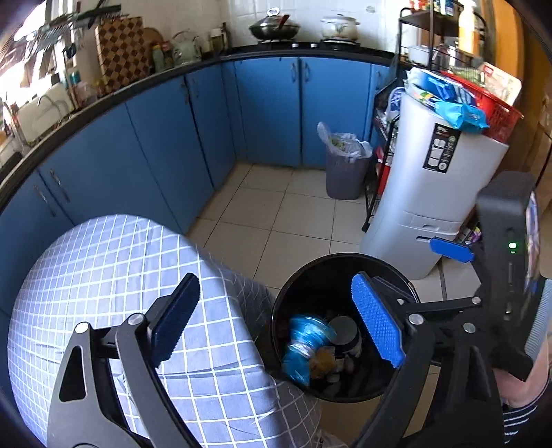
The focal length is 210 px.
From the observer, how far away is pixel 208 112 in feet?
3.245

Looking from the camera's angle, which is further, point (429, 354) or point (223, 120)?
point (223, 120)

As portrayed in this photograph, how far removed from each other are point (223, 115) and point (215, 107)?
109 mm

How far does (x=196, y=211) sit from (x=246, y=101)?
70.2 centimetres

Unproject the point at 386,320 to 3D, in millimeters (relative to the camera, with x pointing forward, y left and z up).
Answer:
(68, -43, -39)

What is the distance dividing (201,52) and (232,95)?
1.625 feet

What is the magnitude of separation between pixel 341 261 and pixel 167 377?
27.9 cm

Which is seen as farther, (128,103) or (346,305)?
(128,103)

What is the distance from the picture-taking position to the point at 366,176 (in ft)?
3.571

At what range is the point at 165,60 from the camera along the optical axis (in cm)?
100.0

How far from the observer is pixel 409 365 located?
0.143 feet

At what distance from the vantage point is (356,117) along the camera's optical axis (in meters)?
1.019

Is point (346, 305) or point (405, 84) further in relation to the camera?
point (405, 84)

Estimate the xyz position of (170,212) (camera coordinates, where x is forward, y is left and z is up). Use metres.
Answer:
(0.880, 0.472, 0.043)

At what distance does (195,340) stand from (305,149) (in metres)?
1.251

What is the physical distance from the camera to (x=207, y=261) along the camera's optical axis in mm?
241

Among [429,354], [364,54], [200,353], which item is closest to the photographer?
[429,354]

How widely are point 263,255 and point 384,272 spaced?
702mm

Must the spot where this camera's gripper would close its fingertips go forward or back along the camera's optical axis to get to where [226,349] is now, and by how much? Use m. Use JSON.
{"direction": "forward", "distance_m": 0.036}

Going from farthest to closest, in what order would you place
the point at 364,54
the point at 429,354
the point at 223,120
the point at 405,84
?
the point at 223,120
the point at 364,54
the point at 405,84
the point at 429,354

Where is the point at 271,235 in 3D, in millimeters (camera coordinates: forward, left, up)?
(1034, 17, -65)

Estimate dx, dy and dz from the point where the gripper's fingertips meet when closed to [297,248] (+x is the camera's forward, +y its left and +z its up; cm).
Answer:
(84.2, -10.2, -8.8)

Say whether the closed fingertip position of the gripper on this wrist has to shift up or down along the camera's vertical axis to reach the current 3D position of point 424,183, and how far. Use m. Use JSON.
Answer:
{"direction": "up", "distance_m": 0.140}

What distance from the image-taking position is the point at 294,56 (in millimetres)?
851

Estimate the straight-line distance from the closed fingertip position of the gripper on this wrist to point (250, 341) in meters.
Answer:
0.091

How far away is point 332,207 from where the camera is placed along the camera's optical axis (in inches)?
44.94

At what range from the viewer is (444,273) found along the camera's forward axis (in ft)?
2.488
